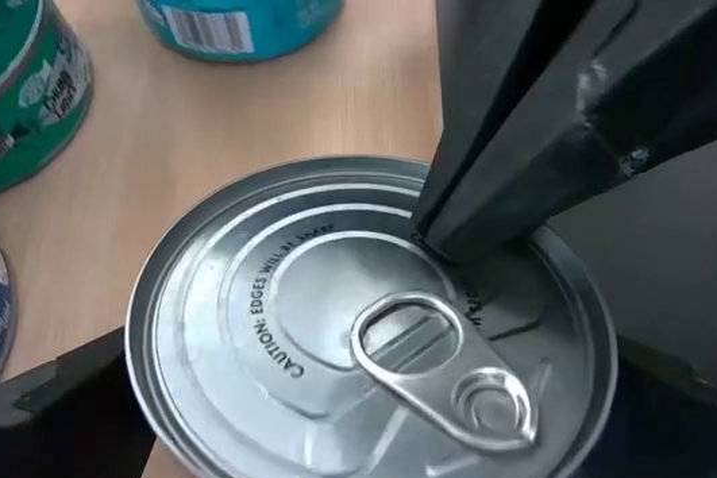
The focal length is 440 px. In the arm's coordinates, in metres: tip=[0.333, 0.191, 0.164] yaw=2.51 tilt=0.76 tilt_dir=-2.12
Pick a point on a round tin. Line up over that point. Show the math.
Round tin: pixel (272, 272)
Going straight down, the gripper lands at: (356, 323)
Offset right in the image: about -0.017 m
Offset up in the image: about 0.004 m
Image right, in the arm's axes = (cos(yaw), sin(yaw)) = (cos(2.51), sin(2.51)) = (-0.807, 0.590)
Image up, in the arm's axes = (-sin(yaw), cos(yaw)) = (-0.590, -0.807)
Move = offset right * image right + offset up * image up = -0.017 * (-0.807, 0.590) + 0.004 * (-0.590, -0.807) = (0.011, -0.013) m
New position = tip + move = (0.333, 0.191) + (0.011, -0.013) = (0.344, 0.178) m
Distance to move = sqrt(0.011^2 + (-0.013)^2) = 0.017 m
Already lined up (within 0.02 m)? 0.017 < 0.02, so yes
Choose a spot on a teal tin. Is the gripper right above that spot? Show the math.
Teal tin: pixel (228, 31)
Going straight down, the gripper lands at: (356, 323)
Offset right in the image: about -0.040 m
Offset up in the image: about 0.104 m
Image right, in the arm's axes = (cos(yaw), sin(yaw)) = (cos(2.51), sin(2.51)) = (-0.807, 0.590)
Image up, in the arm's axes = (-sin(yaw), cos(yaw)) = (-0.590, -0.807)
Move = offset right * image right + offset up * image up = -0.040 * (-0.807, 0.590) + 0.104 * (-0.590, -0.807) = (-0.029, -0.108) m
New position = tip + move = (0.333, 0.191) + (-0.029, -0.108) = (0.304, 0.083) m
Distance to move = sqrt((-0.029)^2 + (-0.108)^2) = 0.112 m
Lined up (within 0.02 m)? 0.112 >= 0.02, so no
